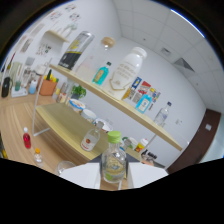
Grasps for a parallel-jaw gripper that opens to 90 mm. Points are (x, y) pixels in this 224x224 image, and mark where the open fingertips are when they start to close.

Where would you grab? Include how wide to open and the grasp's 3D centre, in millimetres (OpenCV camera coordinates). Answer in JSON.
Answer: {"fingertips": [[90, 128], [102, 135]], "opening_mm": 36, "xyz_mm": [-42, 52, 227]}

